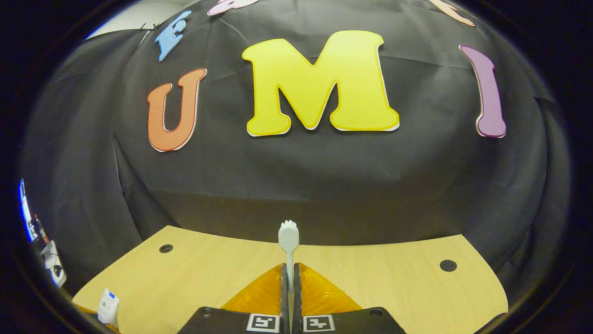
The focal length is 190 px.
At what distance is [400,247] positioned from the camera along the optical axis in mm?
409

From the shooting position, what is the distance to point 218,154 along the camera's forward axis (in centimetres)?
45.8

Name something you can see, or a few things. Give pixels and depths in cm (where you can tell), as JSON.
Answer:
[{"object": "toothpaste", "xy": [109, 305]}, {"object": "thin toothbrush", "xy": [288, 244], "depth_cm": 12.5}]

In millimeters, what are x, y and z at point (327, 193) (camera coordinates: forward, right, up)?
(413, 71, -69)

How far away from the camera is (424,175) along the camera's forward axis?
1.134 feet

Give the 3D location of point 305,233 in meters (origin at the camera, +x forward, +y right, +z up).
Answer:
(0.463, 0.025, -0.199)

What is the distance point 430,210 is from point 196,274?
63.2 cm

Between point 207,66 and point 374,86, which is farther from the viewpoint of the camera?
point 207,66

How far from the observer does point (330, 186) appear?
406 mm

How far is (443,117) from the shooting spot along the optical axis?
0.975ft

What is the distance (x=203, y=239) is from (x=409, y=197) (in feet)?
2.04

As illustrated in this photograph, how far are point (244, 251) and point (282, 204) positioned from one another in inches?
7.81

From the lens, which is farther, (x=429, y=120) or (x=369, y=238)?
(x=369, y=238)

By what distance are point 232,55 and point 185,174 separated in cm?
42.2

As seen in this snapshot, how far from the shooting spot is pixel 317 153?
400 millimetres

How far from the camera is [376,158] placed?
368 mm

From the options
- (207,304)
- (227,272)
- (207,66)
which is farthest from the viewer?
(207,66)

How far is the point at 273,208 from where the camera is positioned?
0.45 metres
